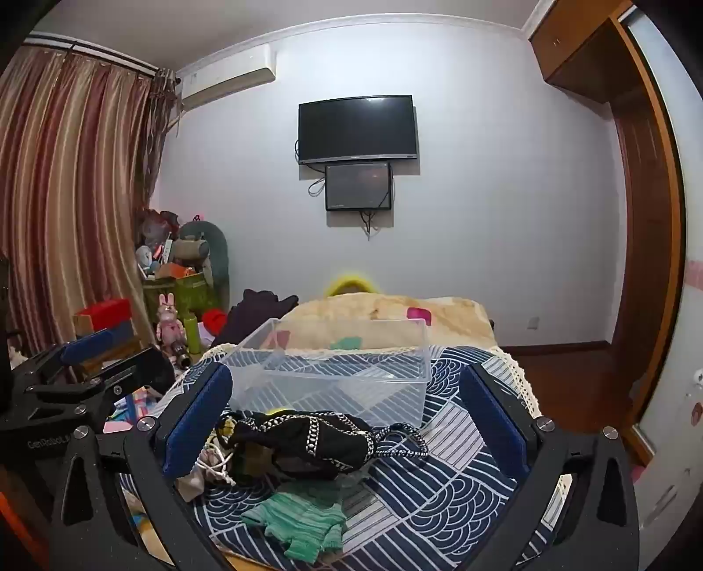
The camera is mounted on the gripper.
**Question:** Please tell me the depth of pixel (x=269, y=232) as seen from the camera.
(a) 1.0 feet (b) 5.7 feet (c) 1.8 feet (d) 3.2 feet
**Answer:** b

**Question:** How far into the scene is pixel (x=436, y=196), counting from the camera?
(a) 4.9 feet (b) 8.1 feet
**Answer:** a

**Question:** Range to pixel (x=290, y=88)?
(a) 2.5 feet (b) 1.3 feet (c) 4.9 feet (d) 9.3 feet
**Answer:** c

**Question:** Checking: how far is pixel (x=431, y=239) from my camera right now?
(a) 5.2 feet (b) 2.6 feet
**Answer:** a

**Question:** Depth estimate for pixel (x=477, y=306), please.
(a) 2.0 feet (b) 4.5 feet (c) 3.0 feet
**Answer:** c

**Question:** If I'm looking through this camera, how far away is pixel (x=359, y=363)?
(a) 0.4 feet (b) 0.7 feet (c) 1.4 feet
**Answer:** c

